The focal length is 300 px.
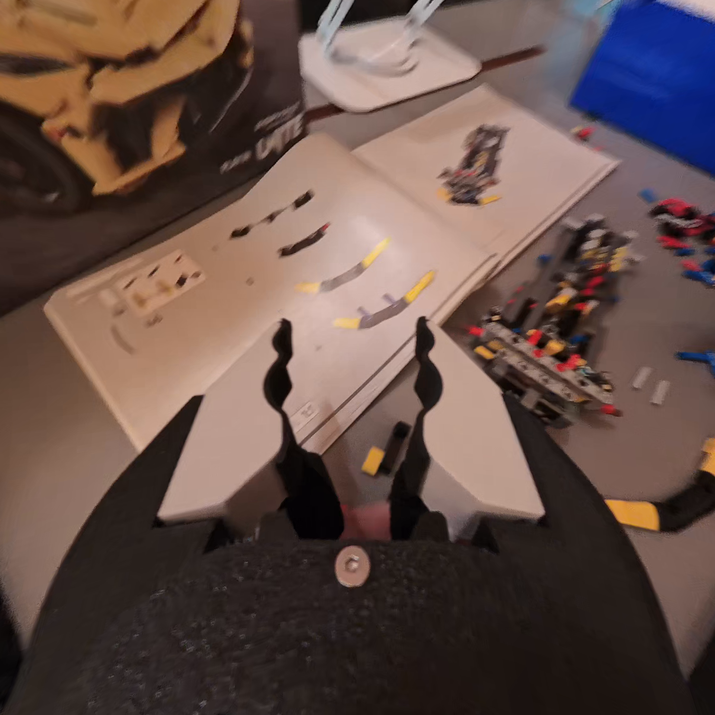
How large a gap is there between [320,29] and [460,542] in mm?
523

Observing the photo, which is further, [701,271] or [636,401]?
[701,271]

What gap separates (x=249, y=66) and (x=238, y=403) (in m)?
0.26

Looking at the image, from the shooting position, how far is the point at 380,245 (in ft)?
0.73

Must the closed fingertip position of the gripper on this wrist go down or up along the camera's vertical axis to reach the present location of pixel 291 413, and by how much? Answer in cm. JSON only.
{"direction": "down", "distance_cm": 5.0}

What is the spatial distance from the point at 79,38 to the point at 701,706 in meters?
0.45

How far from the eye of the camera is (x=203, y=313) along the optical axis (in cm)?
21.5

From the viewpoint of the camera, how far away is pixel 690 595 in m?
0.17

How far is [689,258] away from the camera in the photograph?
290mm

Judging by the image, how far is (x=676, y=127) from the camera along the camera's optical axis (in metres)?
0.34

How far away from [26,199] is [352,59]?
398 millimetres

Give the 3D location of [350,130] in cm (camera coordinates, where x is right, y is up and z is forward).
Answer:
(-0.8, 24.7, 32.6)

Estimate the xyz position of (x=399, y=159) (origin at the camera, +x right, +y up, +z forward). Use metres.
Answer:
(0.043, 0.203, 0.307)

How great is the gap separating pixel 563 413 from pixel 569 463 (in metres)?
0.13

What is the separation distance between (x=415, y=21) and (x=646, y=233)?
400 millimetres

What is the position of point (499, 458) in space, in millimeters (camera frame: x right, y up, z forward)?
(34, -24, 72)

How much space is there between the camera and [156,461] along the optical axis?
0.07 m

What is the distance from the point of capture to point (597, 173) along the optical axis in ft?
1.08

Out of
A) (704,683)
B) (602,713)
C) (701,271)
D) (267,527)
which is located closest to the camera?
(602,713)

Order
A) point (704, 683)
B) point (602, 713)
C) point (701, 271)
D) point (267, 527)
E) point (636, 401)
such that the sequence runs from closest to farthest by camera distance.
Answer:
point (602, 713), point (267, 527), point (704, 683), point (636, 401), point (701, 271)

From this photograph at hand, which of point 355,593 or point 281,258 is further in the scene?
point 281,258

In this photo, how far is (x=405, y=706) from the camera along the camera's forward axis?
3.7 cm

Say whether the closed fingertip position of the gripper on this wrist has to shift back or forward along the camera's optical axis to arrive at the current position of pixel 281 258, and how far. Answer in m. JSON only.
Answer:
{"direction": "forward", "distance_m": 0.081}

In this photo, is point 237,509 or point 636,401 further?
point 636,401

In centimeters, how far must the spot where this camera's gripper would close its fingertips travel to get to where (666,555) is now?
22.9

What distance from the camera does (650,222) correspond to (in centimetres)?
30.7

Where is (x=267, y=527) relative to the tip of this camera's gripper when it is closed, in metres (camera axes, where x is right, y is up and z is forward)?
(-0.018, -0.047, -0.094)
